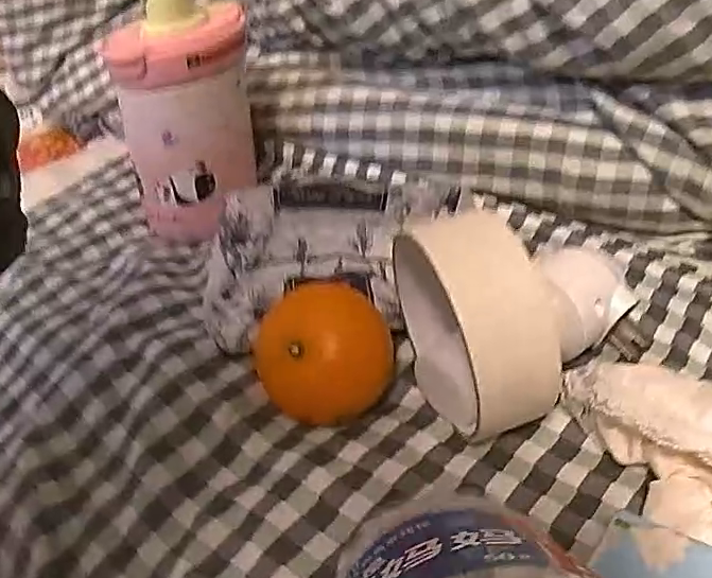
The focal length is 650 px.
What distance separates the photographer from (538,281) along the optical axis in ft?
0.671

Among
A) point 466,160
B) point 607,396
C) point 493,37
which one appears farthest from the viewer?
point 466,160

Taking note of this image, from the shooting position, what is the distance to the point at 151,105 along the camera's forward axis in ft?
1.176

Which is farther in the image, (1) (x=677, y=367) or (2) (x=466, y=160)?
(2) (x=466, y=160)

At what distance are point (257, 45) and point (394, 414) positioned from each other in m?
0.353

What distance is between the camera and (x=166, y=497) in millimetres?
233

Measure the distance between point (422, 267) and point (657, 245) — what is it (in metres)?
0.172

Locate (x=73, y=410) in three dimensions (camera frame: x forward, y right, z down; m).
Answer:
(0.274, -0.129, 0.047)

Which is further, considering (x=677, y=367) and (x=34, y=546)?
(x=677, y=367)

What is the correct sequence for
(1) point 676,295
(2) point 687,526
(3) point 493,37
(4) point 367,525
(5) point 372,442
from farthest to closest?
(3) point 493,37
(1) point 676,295
(5) point 372,442
(2) point 687,526
(4) point 367,525

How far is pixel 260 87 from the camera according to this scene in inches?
18.03

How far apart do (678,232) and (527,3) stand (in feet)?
0.506

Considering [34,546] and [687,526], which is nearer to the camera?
[687,526]

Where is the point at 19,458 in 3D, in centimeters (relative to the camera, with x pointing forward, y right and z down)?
(25.4, -15.0, 6.2)

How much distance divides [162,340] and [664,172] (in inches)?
10.55

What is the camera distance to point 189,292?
351 millimetres

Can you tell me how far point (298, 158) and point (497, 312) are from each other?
11.16 inches

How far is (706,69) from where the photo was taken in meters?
0.290

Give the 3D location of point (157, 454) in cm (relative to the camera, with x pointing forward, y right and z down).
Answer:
(25.0, -8.1, 6.1)

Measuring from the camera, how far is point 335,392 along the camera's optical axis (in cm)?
24.5

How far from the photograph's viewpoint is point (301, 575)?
0.647 feet

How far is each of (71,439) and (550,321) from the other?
0.663 feet

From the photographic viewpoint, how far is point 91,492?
0.787ft
